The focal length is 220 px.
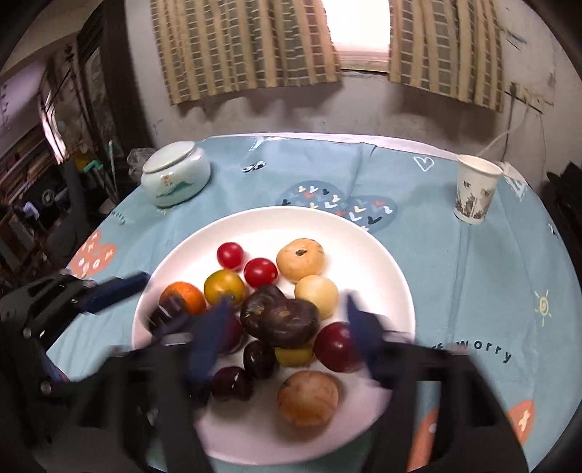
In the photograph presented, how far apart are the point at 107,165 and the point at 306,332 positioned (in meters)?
1.873

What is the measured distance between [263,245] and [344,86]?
814 millimetres

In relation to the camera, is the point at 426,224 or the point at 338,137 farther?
the point at 338,137

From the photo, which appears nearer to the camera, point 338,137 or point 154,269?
point 154,269

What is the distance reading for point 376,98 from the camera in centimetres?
71.1

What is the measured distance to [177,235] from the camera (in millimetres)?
293

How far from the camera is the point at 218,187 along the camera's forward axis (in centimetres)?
36.8

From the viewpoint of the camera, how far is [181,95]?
90.6 centimetres

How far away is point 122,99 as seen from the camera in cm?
90.9

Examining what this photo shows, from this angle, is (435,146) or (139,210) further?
(435,146)

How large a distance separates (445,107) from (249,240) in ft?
2.978

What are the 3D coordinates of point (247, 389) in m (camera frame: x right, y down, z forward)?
(-0.029, 0.110, 0.133)

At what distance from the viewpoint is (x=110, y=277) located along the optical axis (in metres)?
0.253

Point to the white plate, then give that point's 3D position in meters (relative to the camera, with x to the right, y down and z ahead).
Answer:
[378,254], at (0.083, 0.016, 0.193)

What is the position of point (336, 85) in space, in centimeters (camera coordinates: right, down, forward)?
(19.4, -61.2, 73.4)

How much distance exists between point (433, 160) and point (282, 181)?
29.2 cm

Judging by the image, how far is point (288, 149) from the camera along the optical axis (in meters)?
0.436

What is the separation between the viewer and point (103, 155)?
1.201 metres

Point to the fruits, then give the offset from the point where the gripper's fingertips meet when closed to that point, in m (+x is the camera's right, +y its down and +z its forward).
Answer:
[280, 320], offset (-0.007, 0.020, 0.015)
